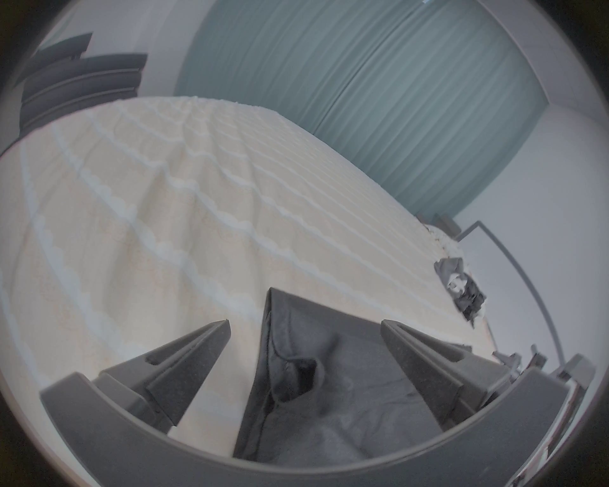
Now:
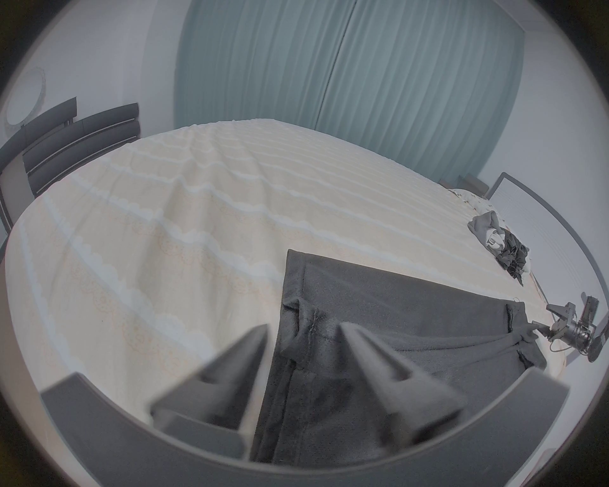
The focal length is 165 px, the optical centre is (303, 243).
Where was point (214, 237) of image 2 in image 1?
[192, 257]
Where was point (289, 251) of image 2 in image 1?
[271, 289]
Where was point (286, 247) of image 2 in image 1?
[268, 281]
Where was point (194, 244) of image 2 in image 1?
[169, 264]
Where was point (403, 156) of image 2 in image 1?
[390, 182]
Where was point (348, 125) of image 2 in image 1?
[348, 137]
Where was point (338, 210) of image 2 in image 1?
[323, 238]
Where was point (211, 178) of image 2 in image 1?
[198, 174]
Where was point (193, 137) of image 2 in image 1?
[190, 112]
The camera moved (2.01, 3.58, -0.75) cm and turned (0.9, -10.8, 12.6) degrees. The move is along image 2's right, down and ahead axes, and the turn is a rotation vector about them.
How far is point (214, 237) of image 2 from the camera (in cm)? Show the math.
Same point in image 1: (192, 257)
Lens distortion: too large to triangulate
Estimated depth ≈ 14.0 cm
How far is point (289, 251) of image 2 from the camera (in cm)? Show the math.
Same point in image 1: (271, 289)
Lens distortion: small
Without the rotation = (271, 289) rotated by (-0.9, 10.8, -12.6) degrees = (313, 294)
Parallax in y = 294 - 251 = 43 px
Pixels from centre = 294 - 243 = 51 px
Depth = (focal length × move down - pixels from centre × move ahead) / parallax = (165 × 3.58 - 51 × (-0.75)) / 43 = (590.7 - (-38.25)) / 43 = 628.95 / 43 = 14.6 cm
